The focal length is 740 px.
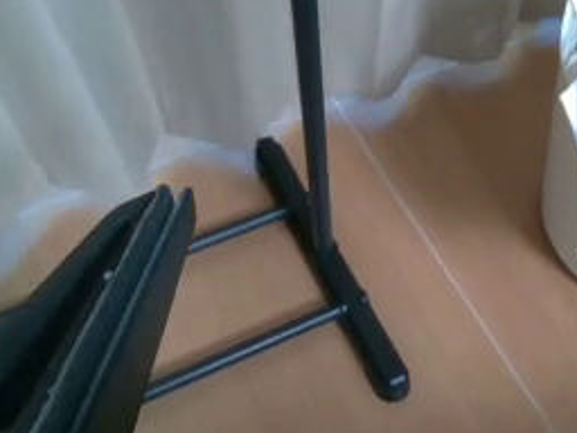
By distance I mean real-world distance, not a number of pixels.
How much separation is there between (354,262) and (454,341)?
0.17 metres

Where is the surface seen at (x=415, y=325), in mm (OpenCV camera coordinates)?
(157, 134, 891)

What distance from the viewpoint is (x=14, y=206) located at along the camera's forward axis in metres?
0.98

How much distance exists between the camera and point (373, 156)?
1.06 meters

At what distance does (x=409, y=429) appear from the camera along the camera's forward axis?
81.6 cm

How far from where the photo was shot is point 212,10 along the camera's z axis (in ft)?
2.80

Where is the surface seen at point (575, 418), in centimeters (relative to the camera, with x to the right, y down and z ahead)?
(32.9, 23.2, 80.3)

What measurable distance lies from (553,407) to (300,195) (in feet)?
1.37

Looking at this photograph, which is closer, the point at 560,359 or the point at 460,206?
the point at 560,359

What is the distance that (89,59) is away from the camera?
844 mm

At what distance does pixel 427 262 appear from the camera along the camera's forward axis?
94.3 cm

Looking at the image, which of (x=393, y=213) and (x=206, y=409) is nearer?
(x=206, y=409)

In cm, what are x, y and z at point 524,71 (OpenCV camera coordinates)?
(37.6, -23.3, 114.2)

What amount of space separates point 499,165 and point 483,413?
1.232 feet

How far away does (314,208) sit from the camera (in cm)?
84.7

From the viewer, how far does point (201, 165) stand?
42.14 inches

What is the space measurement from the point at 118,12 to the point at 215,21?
0.11 metres

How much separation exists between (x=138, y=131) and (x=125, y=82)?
7.9cm

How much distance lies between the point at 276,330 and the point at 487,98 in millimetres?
506

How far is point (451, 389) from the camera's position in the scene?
33.01 inches
